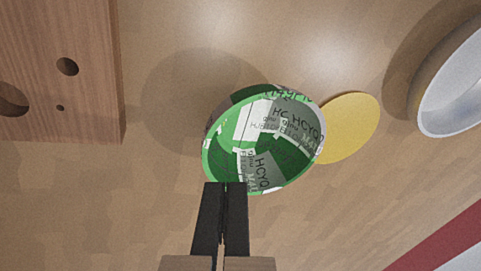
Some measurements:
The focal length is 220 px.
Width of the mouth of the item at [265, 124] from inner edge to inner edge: 9.7 cm
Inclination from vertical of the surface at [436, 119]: 36 degrees
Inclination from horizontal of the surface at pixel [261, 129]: 0 degrees
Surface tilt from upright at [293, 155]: 16 degrees
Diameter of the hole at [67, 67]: 1.2 cm
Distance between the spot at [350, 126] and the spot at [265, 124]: 10.8 cm
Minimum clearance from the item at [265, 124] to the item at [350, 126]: 2.6 cm
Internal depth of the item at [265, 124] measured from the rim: 4.4 cm
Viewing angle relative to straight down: 37 degrees
